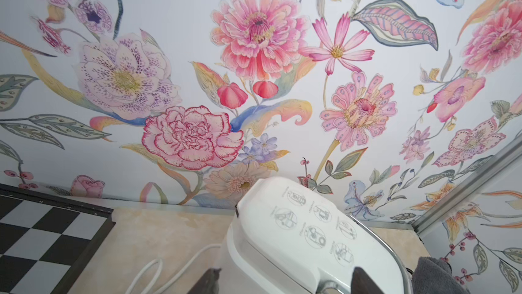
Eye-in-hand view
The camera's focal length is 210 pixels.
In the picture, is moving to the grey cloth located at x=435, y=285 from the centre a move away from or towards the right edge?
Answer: towards
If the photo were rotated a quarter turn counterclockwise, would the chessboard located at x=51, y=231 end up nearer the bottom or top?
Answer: bottom
